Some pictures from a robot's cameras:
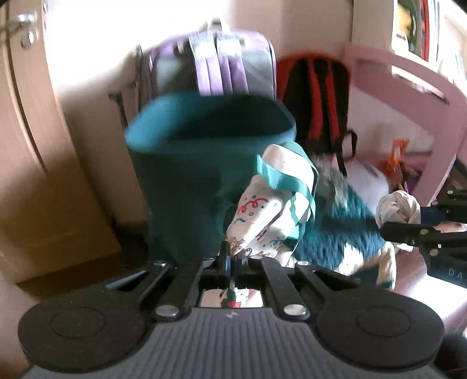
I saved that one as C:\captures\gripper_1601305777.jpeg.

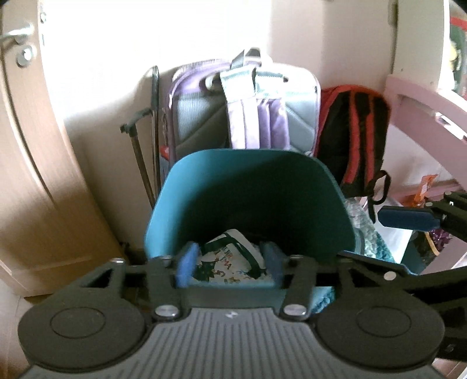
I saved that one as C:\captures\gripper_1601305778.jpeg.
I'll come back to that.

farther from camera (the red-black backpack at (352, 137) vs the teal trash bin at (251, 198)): the red-black backpack
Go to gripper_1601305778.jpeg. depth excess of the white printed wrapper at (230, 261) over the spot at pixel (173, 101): 0.06 meters
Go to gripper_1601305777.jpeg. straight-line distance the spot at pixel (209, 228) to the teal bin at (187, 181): 0.09 meters
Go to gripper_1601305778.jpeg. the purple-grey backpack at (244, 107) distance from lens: 0.33 meters
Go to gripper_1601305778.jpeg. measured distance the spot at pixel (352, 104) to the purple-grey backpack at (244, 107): 0.35 meters
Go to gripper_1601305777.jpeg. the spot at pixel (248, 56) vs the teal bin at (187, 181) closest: the teal bin at (187, 181)
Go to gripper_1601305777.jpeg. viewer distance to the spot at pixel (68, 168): 0.56 meters
